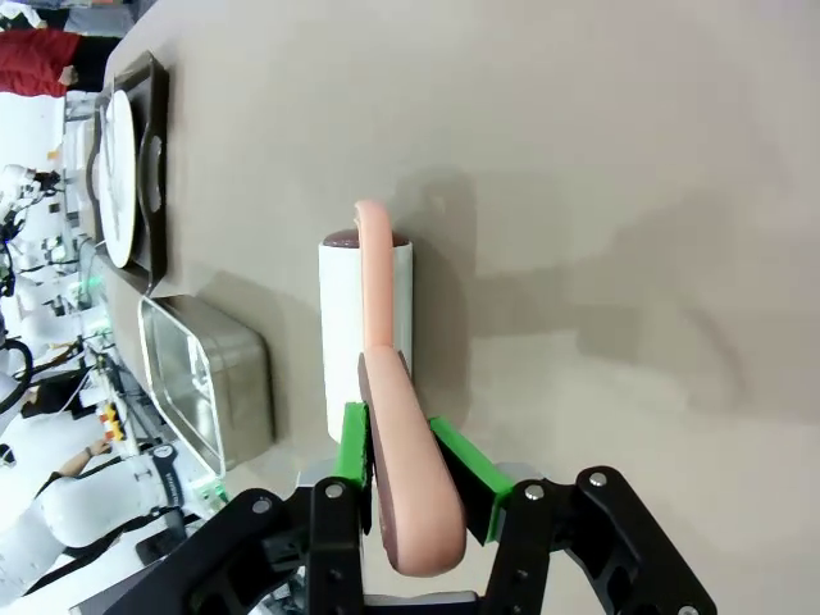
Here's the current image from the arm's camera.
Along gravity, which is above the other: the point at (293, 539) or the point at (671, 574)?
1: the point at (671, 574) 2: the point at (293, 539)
2: the point at (293, 539)
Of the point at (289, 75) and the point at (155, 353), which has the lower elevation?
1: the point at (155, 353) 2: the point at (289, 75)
2: the point at (289, 75)
